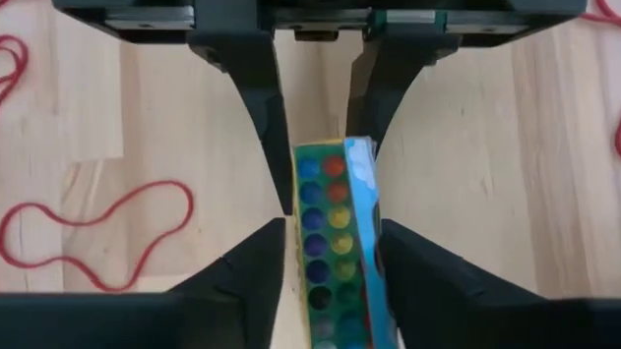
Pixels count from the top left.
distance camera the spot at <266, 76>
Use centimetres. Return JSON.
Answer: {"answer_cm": 11.5}
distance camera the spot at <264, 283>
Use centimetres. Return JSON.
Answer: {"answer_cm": 7.4}
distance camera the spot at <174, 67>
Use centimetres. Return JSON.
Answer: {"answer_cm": 21.1}
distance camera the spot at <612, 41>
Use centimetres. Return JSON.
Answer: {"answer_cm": 18.9}
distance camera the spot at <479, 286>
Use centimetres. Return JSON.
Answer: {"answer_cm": 6.4}
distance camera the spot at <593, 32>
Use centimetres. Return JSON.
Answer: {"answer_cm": 19.0}
